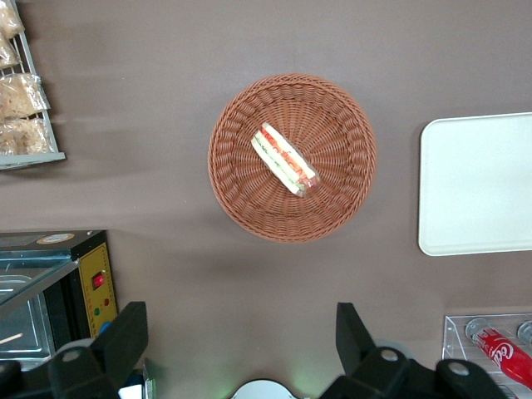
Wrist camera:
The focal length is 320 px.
Looking down the gripper's axis, the fingertips are behind the sandwich near (284, 160) by 36.6 cm.
To center on the sandwich near (284, 160), the arm must translate right.
